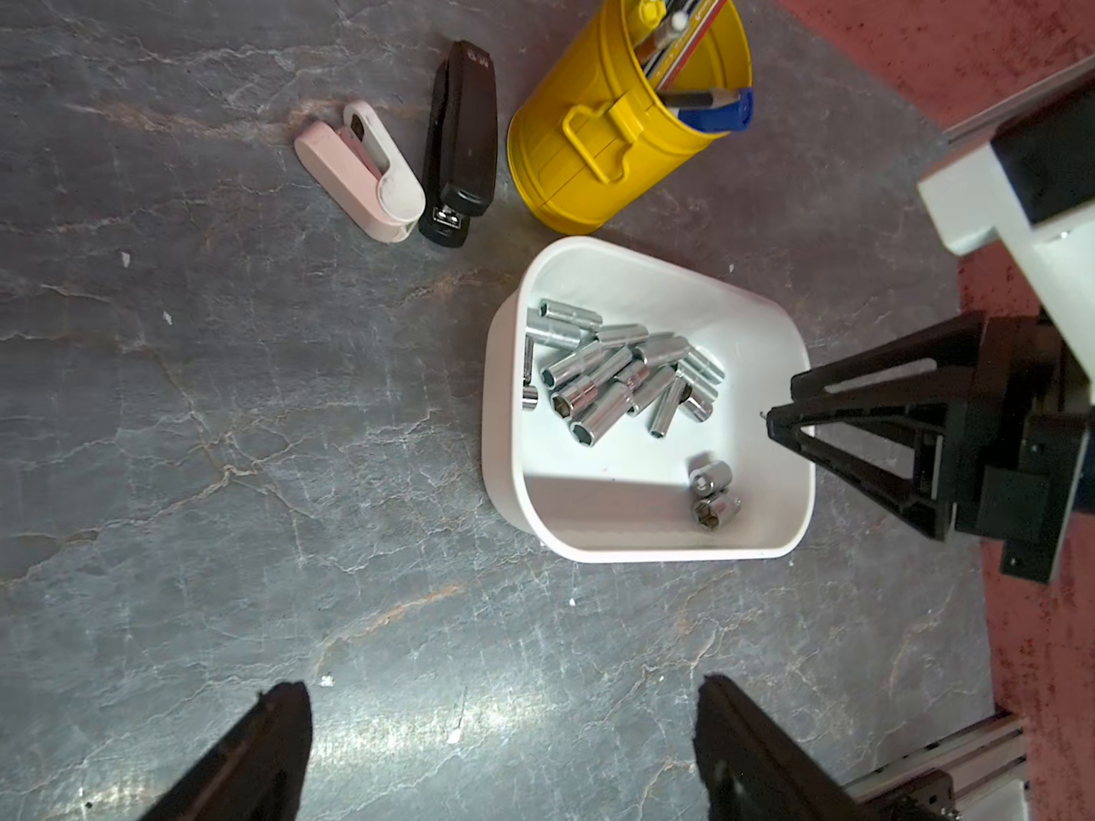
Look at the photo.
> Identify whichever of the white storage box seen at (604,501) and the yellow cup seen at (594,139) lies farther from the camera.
white storage box
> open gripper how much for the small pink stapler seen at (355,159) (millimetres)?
42
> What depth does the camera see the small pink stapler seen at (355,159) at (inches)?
10.0
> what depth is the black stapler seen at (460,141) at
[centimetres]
26.0
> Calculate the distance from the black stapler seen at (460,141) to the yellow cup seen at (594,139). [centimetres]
7.4
